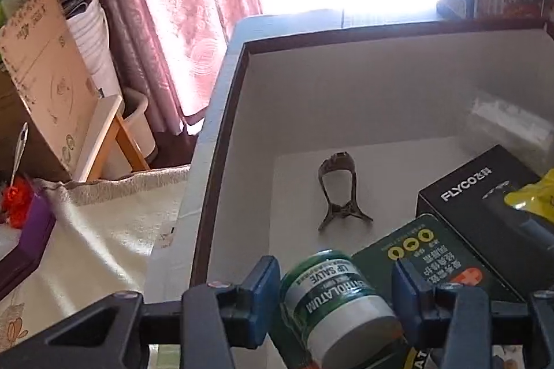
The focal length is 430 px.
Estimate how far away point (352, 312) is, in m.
0.122
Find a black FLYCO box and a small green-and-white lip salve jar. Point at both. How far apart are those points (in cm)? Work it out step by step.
Black FLYCO box: at (485, 222), depth ≈ 25.9 cm
Small green-and-white lip salve jar: at (341, 308), depth ≈ 12.4 cm
Difference in the image plane ≈ 9.2 cm
Depth difference = 25.9 − 12.4 = 13.5 cm
Straight-line distance = √(difference in the image plane² + depth difference²) = √(9.2² + 13.5²) = 16.3 cm
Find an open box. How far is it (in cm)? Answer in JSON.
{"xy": [497, 25], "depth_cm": 31.0}
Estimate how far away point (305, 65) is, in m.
0.322
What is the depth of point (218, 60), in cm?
154.0
